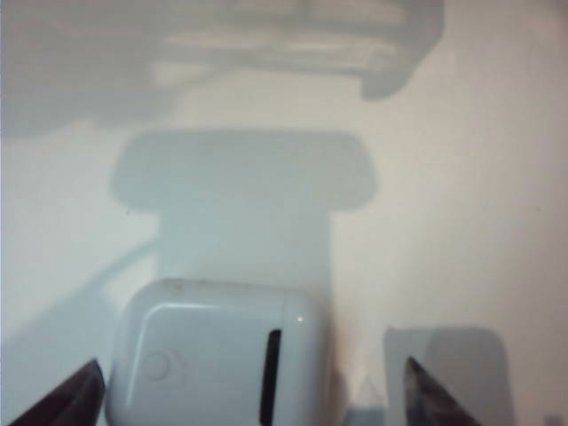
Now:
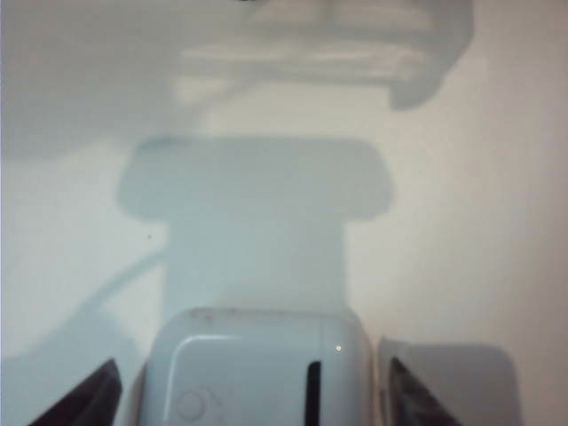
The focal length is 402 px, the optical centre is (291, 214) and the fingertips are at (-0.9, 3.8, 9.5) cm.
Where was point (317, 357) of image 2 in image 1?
[278, 325]
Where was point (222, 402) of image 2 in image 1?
[187, 364]
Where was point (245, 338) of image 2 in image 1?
[212, 306]
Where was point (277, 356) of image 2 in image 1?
[240, 324]
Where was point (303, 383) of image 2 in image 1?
[263, 349]
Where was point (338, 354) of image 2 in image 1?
[300, 324]
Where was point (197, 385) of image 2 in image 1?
[164, 348]
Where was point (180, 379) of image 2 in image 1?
[149, 342]
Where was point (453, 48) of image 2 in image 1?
[424, 43]
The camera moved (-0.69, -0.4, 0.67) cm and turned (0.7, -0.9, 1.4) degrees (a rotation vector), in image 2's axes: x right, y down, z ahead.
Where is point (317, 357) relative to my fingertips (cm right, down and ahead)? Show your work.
In image 1: (278, 325)
Lens distortion: small
With the camera's turn undone = (278, 325) rotated by (-0.7, 0.9, -1.4) degrees = (287, 330)
Parallax in x = 287 − 317 = -30 px
Pixels from centre = 287 − 291 = -4 px
Depth = (focal length × move right − pixels from centre × move ahead) / parallax = (402 × (-0.69) − (-4) × 0.67) / (-30) = (-277.38 − (-2.68)) / (-30) = -274.7 / (-30) = 9.2 cm
Right of the camera = (x − centre x) × depth / focal length = (317 − 291) × 9.2 / 402 = 0.6 cm
Down from the camera = (y − centre y) × depth / focal length = (357 − 214) × 9.2 / 402 = 3.3 cm
Offset = (right, down, depth) − fingertips = (0.6, 3.3, 9.2) − (-0.9, 3.8, 9.5) = (1.5, -0.5, -0.3) cm
Between the fingers? yes
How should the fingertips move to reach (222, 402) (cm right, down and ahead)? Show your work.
In image 1: (187, 364)
Lens distortion: small
With the camera's turn undone = (187, 364) rotated by (-0.7, 0.9, -1.4) degrees = (197, 371)
Parallax in y = 371 − 402 = -31 px
Pixels from centre = 371 − 214 = 157 px
Depth = (focal length × move down − pixels from centre × move ahead) / parallax = (402 × (-0.4) − 157 × 0.67) / (-31) = (-160.8 − 105.19) / (-31) = -265.99 / (-31) = 8.6 cm
Right of the camera = (x − centre x) × depth / focal length = (222 − 291) × 8.6 / 402 = -1.5 cm
Down from the camera = (y − centre y) × depth / focal length = (402 − 214) × 8.6 / 402 = 4.0 cm
Offset = (right, down, depth) − fingertips = (-1.5, 4.0, 8.6) − (-0.9, 3.8, 9.5) = (-0.6, 0.2, -0.9) cm
Between the fingers? yes
